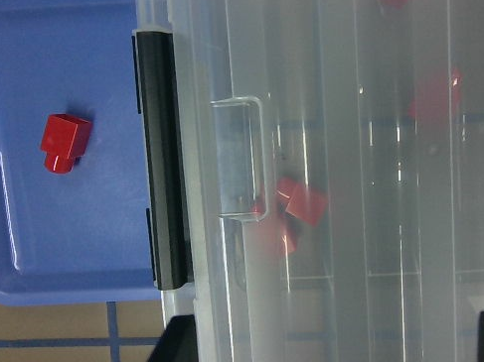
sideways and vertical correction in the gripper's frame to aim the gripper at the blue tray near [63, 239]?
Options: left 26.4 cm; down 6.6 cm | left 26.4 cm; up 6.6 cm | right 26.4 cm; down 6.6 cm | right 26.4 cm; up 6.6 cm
left 26.4 cm; down 6.6 cm
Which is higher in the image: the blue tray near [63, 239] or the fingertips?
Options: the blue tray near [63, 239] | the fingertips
the blue tray near [63, 239]
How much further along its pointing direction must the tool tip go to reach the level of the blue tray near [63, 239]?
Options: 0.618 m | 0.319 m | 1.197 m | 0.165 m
0.319 m
